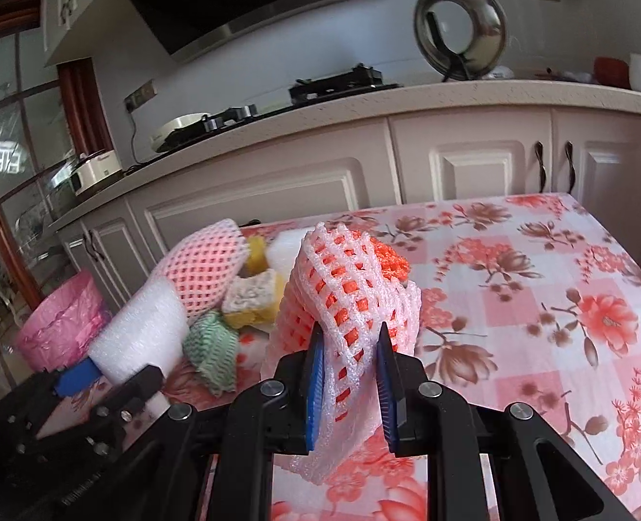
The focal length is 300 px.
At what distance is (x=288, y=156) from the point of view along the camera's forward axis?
540 millimetres

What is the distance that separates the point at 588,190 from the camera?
386mm

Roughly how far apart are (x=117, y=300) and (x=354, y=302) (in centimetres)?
134.8

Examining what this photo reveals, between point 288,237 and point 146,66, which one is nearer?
point 288,237

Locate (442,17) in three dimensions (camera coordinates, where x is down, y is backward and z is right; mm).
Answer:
(-620, -527, 292)

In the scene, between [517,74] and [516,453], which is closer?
[516,453]

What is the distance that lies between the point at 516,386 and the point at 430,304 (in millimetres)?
125

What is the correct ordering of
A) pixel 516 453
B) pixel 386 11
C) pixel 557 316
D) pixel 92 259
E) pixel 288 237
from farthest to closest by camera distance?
pixel 92 259 → pixel 386 11 → pixel 288 237 → pixel 557 316 → pixel 516 453

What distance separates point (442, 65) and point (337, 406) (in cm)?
87.3

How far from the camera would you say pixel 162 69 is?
1.041m

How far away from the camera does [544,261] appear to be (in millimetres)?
279

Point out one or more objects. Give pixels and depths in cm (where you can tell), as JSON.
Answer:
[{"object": "crumpled pink foam fruit net", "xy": [345, 278]}, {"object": "yellow sponge", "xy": [253, 297], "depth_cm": 28.5}, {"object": "flowered tablecloth", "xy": [539, 303], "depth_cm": 23.5}, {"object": "green-striped cloth", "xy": [212, 346], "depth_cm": 26.6}]

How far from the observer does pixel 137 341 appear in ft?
0.544

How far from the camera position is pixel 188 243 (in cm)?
28.0

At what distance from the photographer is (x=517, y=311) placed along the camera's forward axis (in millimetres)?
237

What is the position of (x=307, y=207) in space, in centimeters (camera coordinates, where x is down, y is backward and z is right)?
(-10.6, -59.3, -2.7)

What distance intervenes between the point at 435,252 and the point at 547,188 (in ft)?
0.962

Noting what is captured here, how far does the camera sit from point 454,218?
0.417 meters
